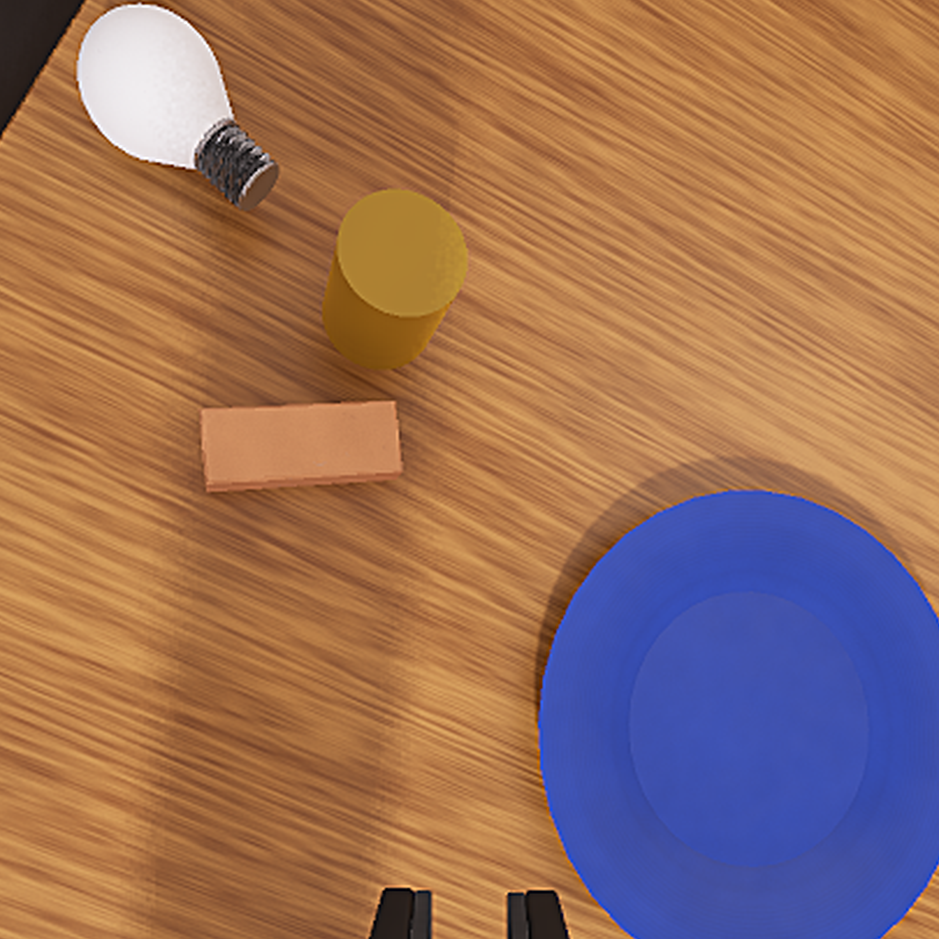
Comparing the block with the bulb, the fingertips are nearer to the block.
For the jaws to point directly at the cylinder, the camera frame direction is up.
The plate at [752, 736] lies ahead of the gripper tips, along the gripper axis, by 11.3 inches.
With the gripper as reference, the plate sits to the right.
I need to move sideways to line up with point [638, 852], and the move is 3.0 inches to the right.
